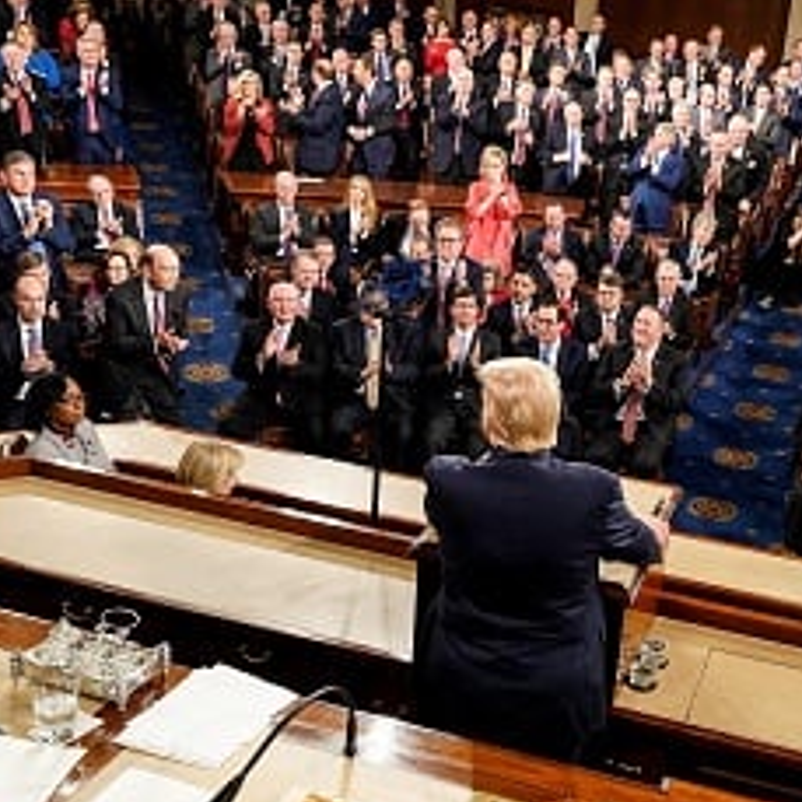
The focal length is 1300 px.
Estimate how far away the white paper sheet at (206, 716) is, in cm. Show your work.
Edges: (115, 740), (298, 696)
Actual size ≈ 36.9 cm
Size in pixels = √((298 - 115)² + (740 - 696)²) = 188 px
Depth = focal length · actual size / size in pixels = 1300 · 36.9 / 188 = 255.2 cm
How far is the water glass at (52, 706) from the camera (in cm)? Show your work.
Edges: (56, 681), (56, 743)
Actual size ≈ 12.1 cm
Size in pixels = 743 - 681 = 62 px
Depth = focal length · actual size / size in pixels = 1300 · 12.1 / 62 = 253.7 cm
